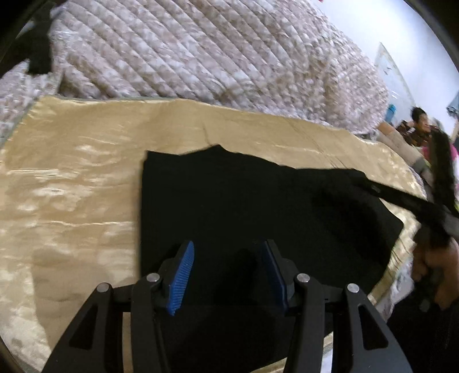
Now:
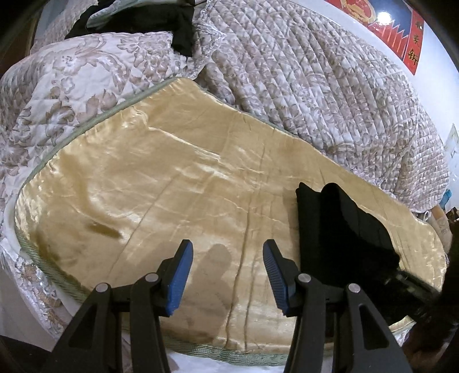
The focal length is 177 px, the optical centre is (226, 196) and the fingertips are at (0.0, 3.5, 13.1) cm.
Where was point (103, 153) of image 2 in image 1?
out of view
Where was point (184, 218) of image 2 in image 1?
[19, 261]
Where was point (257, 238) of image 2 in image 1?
[80, 257]
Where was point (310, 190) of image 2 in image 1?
[165, 156]
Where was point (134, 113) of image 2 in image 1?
out of view
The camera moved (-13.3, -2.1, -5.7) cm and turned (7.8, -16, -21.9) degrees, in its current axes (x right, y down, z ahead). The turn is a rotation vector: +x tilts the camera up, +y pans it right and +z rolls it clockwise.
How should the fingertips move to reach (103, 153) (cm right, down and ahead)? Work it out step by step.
Same point in image 1: out of view, so can't triangulate
Depth by eye ≈ 17.3 cm
Right of the camera ≈ -15.1 cm
Down from the camera ≈ -5.2 cm
From the fingertips = (right, down, depth) - fingertips = (-15.1, -5.2, 17.3) - (0.0, 3.5, 13.1) = (-15.1, -8.7, 4.2) cm
Between the fingers? no
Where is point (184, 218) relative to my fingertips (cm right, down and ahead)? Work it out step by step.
Same point in image 1: (19, 261)
Lens distortion: too large to triangulate
Depth by eye ≈ 16.5 cm
Right of the camera ≈ -4.1 cm
Down from the camera ≈ 2.1 cm
From the fingertips = (right, down, depth) - fingertips = (-4.1, 2.1, 16.5) - (0.0, 3.5, 13.1) = (-4.1, -1.4, 3.4) cm
Between the fingers? no
